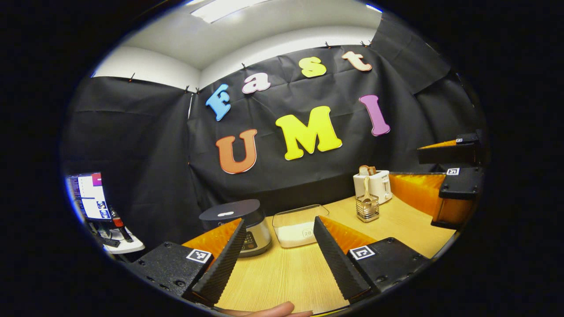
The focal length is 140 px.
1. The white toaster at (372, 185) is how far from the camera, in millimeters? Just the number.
474
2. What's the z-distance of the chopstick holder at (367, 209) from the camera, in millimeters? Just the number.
394
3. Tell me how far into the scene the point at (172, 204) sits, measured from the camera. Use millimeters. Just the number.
695
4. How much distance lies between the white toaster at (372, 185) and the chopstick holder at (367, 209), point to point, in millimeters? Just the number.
134
